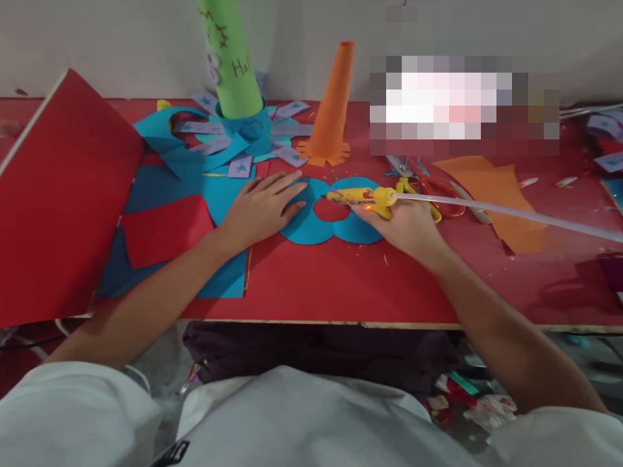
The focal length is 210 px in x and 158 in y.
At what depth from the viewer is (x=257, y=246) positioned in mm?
313

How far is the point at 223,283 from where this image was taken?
11.36 inches

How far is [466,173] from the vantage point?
0.402 meters

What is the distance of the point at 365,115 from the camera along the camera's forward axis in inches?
16.84

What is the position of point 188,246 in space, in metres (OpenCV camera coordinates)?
(-0.191, 0.026, 0.301)

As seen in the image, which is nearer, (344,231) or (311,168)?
(344,231)

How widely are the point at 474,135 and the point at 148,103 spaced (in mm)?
795

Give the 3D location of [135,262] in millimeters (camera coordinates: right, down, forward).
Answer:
(-265, 58, 286)

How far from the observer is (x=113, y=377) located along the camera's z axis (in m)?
0.197

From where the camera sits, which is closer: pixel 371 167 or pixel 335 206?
pixel 335 206

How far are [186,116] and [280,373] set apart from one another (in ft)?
2.140

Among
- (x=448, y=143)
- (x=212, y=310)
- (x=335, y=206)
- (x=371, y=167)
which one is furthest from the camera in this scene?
(x=448, y=143)

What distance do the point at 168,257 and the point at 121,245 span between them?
8.9 centimetres

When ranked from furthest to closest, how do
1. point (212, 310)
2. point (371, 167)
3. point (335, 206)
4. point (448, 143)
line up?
point (448, 143), point (371, 167), point (335, 206), point (212, 310)

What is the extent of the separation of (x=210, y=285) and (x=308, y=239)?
17.1 cm

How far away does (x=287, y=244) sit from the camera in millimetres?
314

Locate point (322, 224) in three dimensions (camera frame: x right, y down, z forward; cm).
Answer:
(1.7, -1.9, 33.5)

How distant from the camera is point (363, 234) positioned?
1.094 feet

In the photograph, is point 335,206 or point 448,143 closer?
point 335,206

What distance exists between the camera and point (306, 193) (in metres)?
0.349

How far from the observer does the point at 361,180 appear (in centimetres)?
37.3

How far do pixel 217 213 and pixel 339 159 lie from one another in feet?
0.837

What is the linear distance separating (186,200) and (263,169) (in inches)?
6.01
